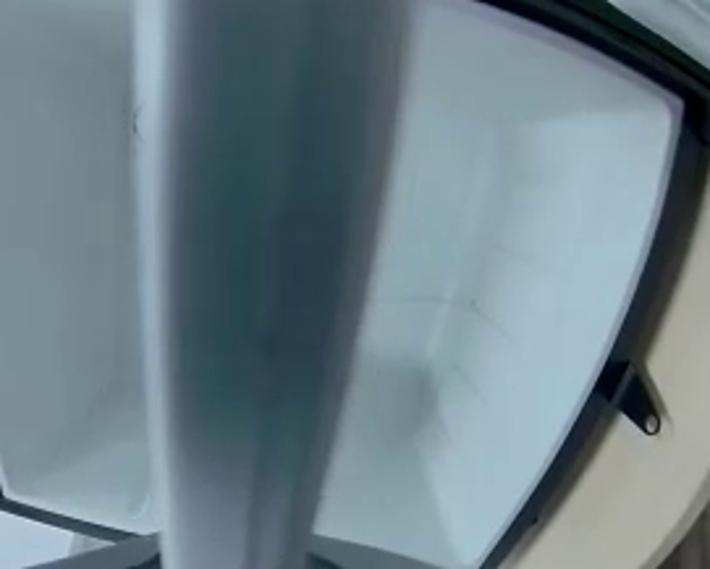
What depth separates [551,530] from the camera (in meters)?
0.291

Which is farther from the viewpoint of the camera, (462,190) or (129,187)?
(462,190)

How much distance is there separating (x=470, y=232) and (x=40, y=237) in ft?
1.334

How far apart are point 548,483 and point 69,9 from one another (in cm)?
45.9

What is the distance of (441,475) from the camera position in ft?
1.275

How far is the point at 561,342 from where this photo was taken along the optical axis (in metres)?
0.282

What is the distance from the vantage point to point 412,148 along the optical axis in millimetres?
394

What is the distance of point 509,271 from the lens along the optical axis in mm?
366

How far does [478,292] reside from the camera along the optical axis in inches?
16.27

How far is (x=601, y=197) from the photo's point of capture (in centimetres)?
26.4

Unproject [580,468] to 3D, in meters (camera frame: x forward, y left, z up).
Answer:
(0.281, -0.181, -0.134)

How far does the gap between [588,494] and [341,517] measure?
0.684 ft

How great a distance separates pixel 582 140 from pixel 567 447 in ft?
0.714

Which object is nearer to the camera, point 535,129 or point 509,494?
point 509,494

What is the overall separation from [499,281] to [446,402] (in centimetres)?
14.0

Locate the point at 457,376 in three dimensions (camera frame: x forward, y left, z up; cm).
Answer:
(41.8, -11.0, -9.5)

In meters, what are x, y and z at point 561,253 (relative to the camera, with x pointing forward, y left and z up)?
(0.299, -0.157, 0.026)

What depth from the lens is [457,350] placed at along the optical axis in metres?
0.432

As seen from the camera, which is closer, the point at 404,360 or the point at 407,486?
the point at 407,486

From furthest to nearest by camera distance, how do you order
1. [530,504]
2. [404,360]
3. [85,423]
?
[404,360] → [85,423] → [530,504]

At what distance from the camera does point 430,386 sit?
46.1 cm

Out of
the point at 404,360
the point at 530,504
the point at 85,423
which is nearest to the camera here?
the point at 530,504

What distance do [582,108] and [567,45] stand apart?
3.77 inches
